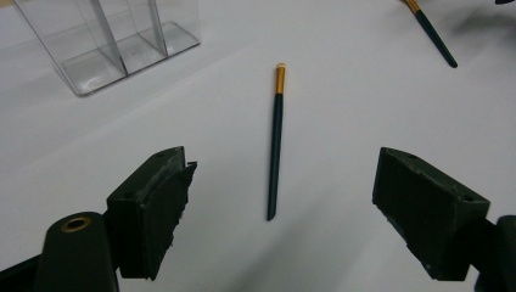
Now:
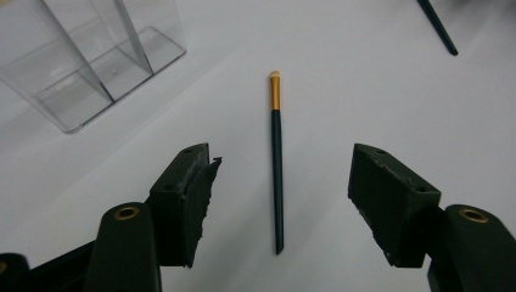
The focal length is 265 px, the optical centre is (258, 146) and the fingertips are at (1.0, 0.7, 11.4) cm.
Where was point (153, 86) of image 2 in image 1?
[166, 67]
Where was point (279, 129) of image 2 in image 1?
[281, 111]
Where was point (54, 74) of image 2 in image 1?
[78, 49]
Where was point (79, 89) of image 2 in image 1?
[99, 62]
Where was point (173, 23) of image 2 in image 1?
[192, 21]
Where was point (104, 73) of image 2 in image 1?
[124, 52]
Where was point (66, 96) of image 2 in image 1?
[86, 67]
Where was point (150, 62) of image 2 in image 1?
[167, 47]
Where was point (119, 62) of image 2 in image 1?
[138, 46]
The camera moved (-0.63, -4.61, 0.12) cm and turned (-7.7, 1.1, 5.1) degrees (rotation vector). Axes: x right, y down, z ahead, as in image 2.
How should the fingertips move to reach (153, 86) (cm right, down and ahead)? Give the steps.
Same point in image 1: (166, 67)
Lens distortion: small
Without the rotation = (166, 67) rotated by (7.7, -1.1, -5.1) degrees = (147, 35)
Disparity in y = 35 - 86 = -51 px
Pixels from centre = 35 - 146 = -111 px
Depth = (focal length · move down - pixels from centre · move ahead) / disparity = (265 · (-4.61) - (-111) · 0.12) / (-51) = (-1221.65 - (-13.32)) / (-51) = -1208.33 / (-51) = 23.7 cm
Right of the camera = (x - centre x) · depth / focal length = (153 - 258) · 23.7 / 265 = -9.4 cm
Down from the camera = (y - centre y) · depth / focal length = (86 - 146) · 23.7 / 265 = -5.4 cm
Offset = (right, down, depth) - fingertips = (-9.4, -5.4, 23.7) - (1.0, 0.7, 11.4) = (-10.4, -6.1, 12.3) cm
Would closing now pinch that exact spot? no
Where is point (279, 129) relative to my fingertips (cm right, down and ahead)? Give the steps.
Same point in image 1: (281, 111)
Lens distortion: small
Without the rotation = (281, 111) rotated by (7.7, -1.1, -5.1) degrees = (272, 72)
Disparity in y = 72 - 129 = -57 px
Pixels from centre = 72 - 146 = -74 px
Depth = (focal length · move down - pixels from centre · move ahead) / disparity = (265 · (-4.61) - (-74) · 0.12) / (-57) = (-1221.65 - (-8.88)) / (-57) = -1212.77 / (-57) = 21.3 cm
Right of the camera = (x - centre x) · depth / focal length = (279 - 258) · 21.3 / 265 = 1.7 cm
Down from the camera = (y - centre y) · depth / focal length = (129 - 146) · 21.3 / 265 = -1.4 cm
Offset = (right, down, depth) - fingertips = (1.7, -1.4, 21.3) - (1.0, 0.7, 11.4) = (0.7, -2.1, 9.9) cm
Would closing now pinch that exact spot? no
